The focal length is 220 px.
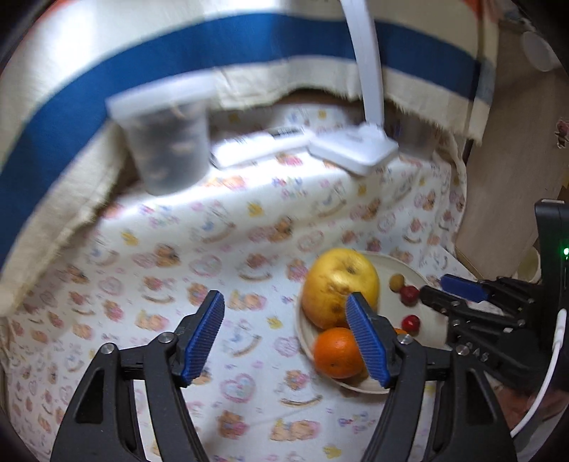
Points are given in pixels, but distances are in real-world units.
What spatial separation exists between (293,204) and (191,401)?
0.792 ft

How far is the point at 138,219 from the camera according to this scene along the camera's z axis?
0.568 feet

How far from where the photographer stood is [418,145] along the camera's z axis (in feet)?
0.90

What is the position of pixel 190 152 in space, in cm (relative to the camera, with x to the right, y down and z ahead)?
(-8.4, -7.7, 17.6)

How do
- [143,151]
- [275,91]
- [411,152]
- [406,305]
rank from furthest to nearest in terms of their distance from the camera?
1. [411,152]
2. [406,305]
3. [275,91]
4. [143,151]

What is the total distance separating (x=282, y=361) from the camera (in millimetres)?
210

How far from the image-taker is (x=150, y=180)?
17.6 centimetres

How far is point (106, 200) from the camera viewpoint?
151 millimetres

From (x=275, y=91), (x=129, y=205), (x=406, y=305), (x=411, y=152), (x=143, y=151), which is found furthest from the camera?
(x=411, y=152)

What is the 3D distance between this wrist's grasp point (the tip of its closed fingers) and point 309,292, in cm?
8.9

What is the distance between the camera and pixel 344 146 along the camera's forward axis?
0.23 m

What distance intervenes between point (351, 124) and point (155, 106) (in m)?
0.29

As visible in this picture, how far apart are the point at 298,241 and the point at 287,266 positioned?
0.04 m

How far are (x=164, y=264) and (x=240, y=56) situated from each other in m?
0.23

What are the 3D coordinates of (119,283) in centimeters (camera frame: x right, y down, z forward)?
(-19.9, 5.6, 20.7)

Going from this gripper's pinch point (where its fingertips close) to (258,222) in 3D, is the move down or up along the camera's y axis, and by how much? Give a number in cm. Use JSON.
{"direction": "up", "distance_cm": 5.0}

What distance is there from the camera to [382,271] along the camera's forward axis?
0.954 feet

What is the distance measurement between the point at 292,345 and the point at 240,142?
0.780ft

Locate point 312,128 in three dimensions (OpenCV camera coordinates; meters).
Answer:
(0.043, -0.162, 0.293)

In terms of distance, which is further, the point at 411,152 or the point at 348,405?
the point at 411,152

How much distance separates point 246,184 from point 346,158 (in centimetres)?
11.1

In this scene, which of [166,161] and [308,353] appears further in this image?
[308,353]

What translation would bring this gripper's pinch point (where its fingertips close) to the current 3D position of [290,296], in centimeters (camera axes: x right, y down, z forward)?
(0.9, 4.2, 14.5)

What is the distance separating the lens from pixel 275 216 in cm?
22.9

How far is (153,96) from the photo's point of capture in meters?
0.12

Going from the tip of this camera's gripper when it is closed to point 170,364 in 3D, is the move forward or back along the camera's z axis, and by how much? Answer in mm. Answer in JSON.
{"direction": "back", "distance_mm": 71}

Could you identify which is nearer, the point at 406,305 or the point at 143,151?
the point at 143,151
